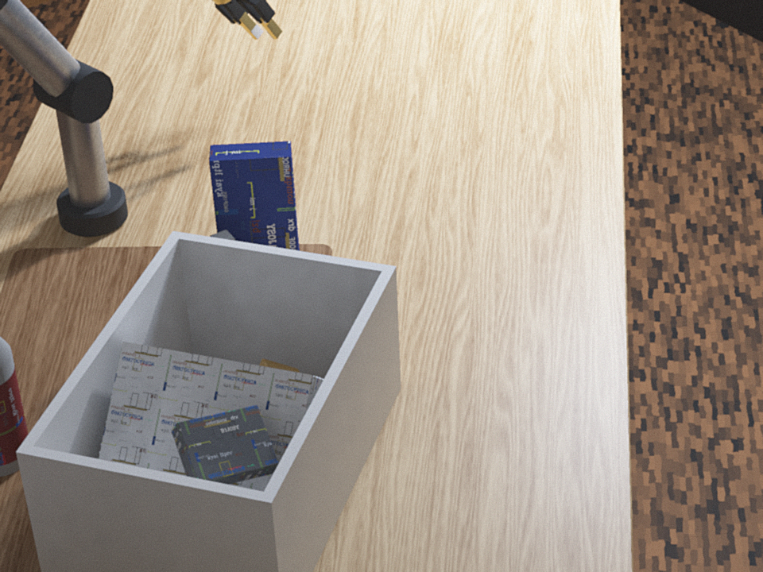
Input: The surface at (x=32, y=5) and the surface at (x=328, y=289): which one is nearer to the camera? Reply in plain English.
Output: The surface at (x=328, y=289) is closer to the camera.
Input: Estimate the real-world distance between the surface at (x=201, y=535) and the box seen at (x=255, y=192). Round it. Reply in plain English.
Output: I'd say 55 centimetres.
Input: depth of the box seen at (x=255, y=192)
Round it. Reply in plain English.
Output: The depth is 213 centimetres.
Input: Looking at this photo, what's the depth of the surface at (x=528, y=437)? Round it. Reply in plain English.
Output: The depth is 197 centimetres.
